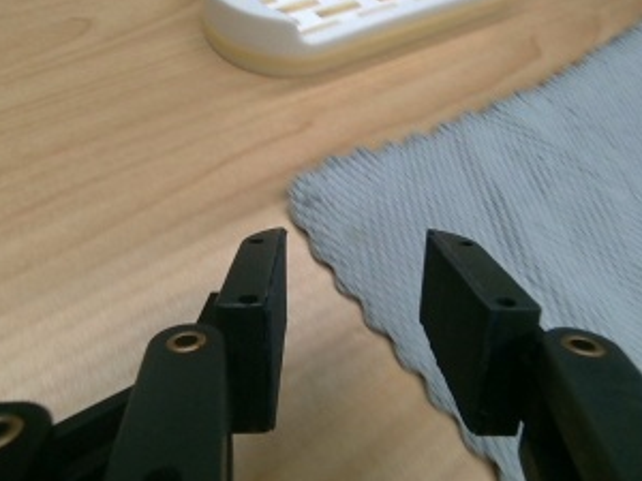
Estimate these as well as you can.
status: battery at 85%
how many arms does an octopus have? eight arms
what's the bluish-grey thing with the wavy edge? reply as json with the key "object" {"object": "cloth"}
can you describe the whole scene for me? a black two-fingered gripper is held open above a light wood-grain surface. a ribbed blue-grey piece of fabric lies on the right, and part of a white slotted object with a yellowish base shows at the top.
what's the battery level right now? it's at 85%
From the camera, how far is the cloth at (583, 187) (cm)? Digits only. 17.5
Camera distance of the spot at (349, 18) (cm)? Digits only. 19.0
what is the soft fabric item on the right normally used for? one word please wiping
